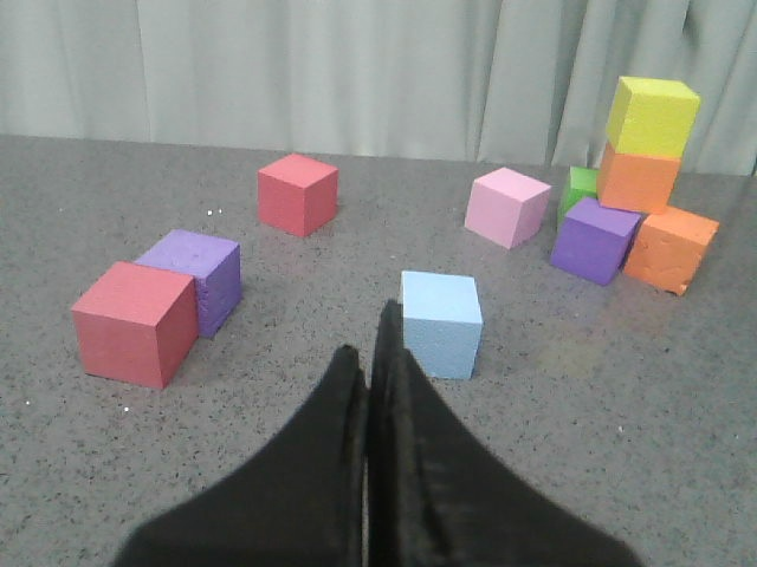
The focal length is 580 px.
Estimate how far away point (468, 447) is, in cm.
7.7
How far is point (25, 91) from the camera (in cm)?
74.4
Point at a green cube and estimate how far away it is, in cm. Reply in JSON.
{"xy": [582, 177], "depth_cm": 65.8}
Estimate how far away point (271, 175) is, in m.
0.595
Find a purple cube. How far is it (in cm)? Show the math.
Pixel: (208, 259)
Endpoints: (169, 234), (235, 306)
Apparent span = sqrt((235 - 169)^2 + (306 - 234)^2) = 98 px
Real span: about 8.1 cm
Distance = focal length * real span / apparent span = 580 * 8.1 / 98 = 47.9 cm
